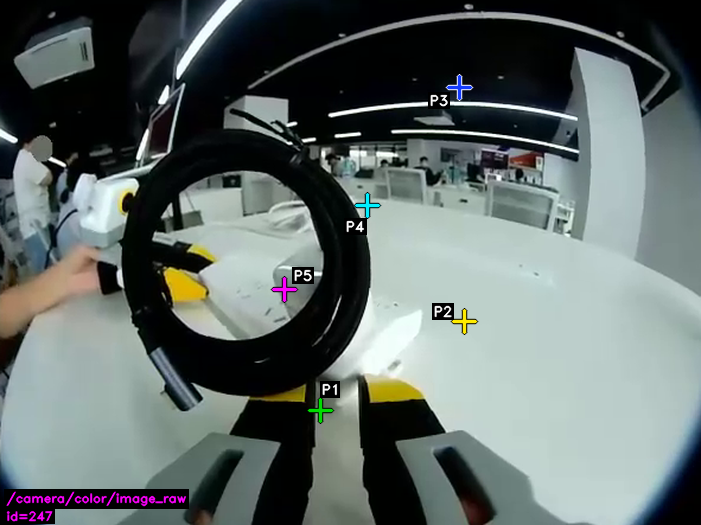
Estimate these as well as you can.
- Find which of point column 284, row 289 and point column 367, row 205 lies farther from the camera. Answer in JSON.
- {"estimate": "point column 367, row 205"}
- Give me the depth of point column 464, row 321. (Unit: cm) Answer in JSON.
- {"estimate_cm": 20.2}
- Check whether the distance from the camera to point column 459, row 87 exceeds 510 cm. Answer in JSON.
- {"estimate": false}
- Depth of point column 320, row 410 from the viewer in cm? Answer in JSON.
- {"estimate_cm": 12.1}
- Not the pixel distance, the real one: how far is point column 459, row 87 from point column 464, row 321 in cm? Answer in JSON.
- {"estimate_cm": 458.8}
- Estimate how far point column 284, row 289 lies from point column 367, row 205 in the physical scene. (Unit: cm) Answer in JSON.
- {"estimate_cm": 75.1}
